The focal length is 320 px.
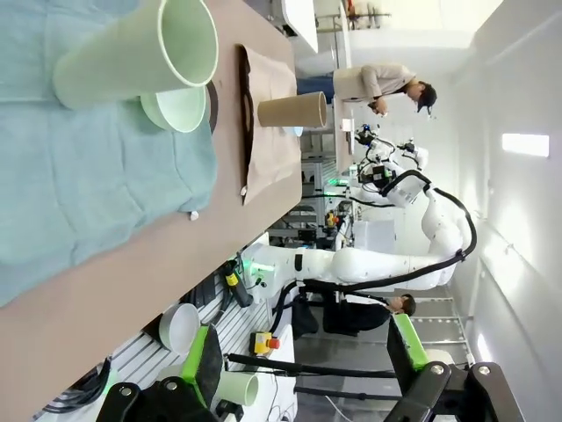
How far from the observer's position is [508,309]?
8.871ft

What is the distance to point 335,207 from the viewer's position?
269.9cm

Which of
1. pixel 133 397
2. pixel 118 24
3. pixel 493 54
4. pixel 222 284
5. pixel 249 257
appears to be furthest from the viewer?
pixel 493 54

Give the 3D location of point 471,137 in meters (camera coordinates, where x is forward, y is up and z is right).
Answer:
(3.948, 1.124, 2.757)

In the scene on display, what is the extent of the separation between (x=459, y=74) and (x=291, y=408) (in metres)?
4.902

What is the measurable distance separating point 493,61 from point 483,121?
836 millimetres

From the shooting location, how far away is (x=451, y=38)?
355.3 cm

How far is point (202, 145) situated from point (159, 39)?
12.85 inches

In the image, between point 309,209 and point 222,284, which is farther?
point 309,209

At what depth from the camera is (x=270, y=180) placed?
877 millimetres

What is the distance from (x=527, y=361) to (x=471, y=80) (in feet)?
12.385

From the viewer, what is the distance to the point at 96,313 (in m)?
0.322

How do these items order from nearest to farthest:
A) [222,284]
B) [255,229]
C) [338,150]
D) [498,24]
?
[255,229]
[222,284]
[338,150]
[498,24]

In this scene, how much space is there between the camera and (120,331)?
0.357 meters

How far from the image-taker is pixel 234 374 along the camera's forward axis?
0.736m

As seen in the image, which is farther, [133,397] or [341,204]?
[341,204]

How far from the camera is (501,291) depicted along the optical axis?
115.06 inches

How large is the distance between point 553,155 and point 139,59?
315.6 cm

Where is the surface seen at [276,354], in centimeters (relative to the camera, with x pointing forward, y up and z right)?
(117.3, -54.4, -1.8)

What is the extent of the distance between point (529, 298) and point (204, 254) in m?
3.183

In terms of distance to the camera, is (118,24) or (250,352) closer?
(118,24)

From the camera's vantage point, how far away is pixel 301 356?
362.7cm

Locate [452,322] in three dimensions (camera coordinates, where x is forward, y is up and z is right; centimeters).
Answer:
(387.0, -149.3, 241.2)
